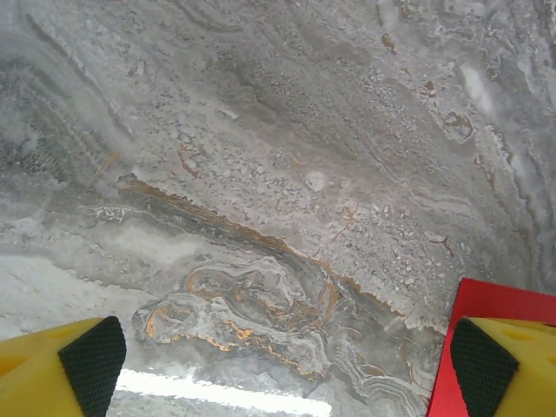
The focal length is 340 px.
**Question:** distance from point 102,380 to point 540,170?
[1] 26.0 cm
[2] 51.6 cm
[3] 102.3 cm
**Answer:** [1] 26.0 cm

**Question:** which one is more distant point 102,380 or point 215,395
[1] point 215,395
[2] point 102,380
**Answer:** [1] point 215,395

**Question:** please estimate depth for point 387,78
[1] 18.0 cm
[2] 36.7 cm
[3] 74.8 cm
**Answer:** [1] 18.0 cm

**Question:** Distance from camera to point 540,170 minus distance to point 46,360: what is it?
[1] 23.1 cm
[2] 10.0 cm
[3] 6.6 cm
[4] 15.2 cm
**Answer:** [4] 15.2 cm

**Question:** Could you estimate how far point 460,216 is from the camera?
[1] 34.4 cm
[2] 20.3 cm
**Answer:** [2] 20.3 cm

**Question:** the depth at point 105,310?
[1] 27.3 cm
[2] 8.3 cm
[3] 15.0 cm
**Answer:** [3] 15.0 cm

